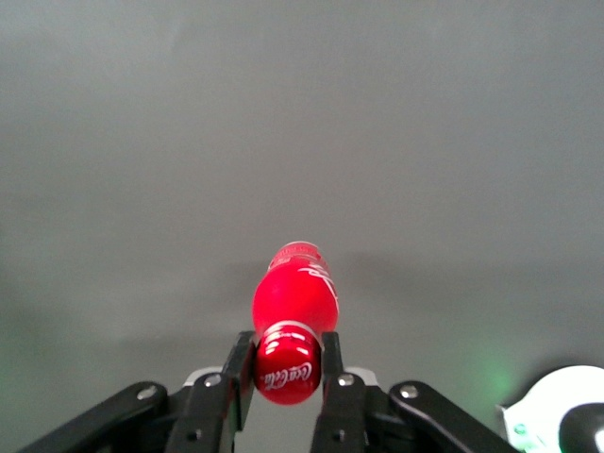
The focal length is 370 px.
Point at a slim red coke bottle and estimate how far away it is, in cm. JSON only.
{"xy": [294, 304], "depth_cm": 17.0}
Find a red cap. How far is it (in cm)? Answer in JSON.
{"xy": [288, 356], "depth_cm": 13.5}
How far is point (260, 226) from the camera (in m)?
0.434
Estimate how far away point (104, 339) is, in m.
0.466
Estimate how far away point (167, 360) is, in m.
0.475
